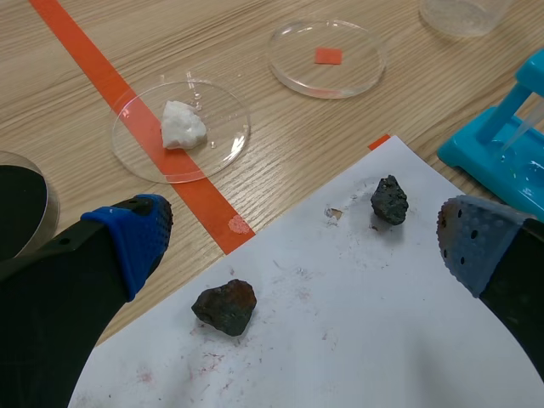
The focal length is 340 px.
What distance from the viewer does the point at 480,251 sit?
93mm

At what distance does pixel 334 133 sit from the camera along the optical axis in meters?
0.22

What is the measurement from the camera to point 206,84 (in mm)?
245

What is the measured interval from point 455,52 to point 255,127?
18.3 cm

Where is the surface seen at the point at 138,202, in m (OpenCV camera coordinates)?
(-0.039, -0.002, 0.095)

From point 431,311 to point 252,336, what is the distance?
0.295 feet

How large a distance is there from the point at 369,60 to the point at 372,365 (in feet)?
0.72

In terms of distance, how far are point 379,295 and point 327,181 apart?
0.07 metres

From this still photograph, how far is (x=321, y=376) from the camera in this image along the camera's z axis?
0.15m

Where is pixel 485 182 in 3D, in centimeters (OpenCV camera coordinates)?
(12.4, -1.6, 19.5)

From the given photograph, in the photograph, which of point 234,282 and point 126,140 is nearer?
point 234,282

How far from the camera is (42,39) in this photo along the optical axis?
0.877ft

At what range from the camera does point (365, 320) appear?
0.535ft

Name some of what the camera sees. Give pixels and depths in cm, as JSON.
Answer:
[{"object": "dark grey mineral", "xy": [389, 201], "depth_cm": 17.8}, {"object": "brown-black mineral", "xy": [225, 307], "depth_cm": 14.8}, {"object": "white paper", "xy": [340, 340], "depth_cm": 15.8}]

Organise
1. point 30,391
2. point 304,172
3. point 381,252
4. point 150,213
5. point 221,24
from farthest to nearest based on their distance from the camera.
point 221,24 > point 304,172 > point 381,252 > point 150,213 > point 30,391

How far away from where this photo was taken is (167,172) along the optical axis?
0.20m

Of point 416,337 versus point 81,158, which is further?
point 81,158

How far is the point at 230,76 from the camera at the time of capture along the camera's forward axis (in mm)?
250
